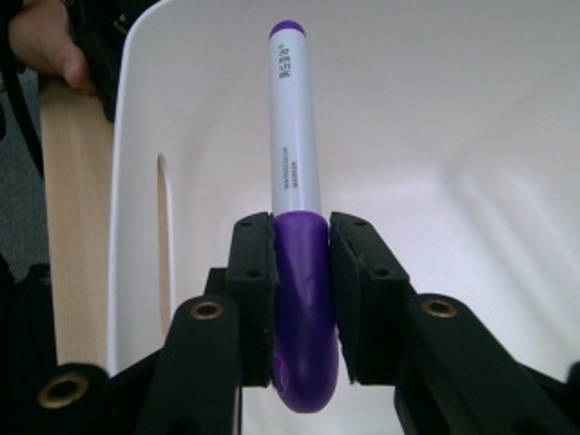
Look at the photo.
Along the camera's viewing axis, the surface at (481, 234) is 27.1 cm out.
In the real scene, the surface at (350, 357) and the surface at (131, 348) are separated by 5.2 cm, point to point.
The bin at (472, 136) sits 26.7 cm from the camera.
In the comparison between the surface at (350, 357) and the surface at (347, 412), the closer to the camera is the surface at (350, 357).
Comparing the surface at (178, 20) and the surface at (339, 93), the more distant object is the surface at (339, 93).
The surface at (131, 348) lies at roughly 9.2 cm from the camera.
The range from the camera to the surface at (154, 214) is 13.7 cm.
The direct distance between the surface at (178, 20) and the bin at (472, 136) works out to 20.1 cm.
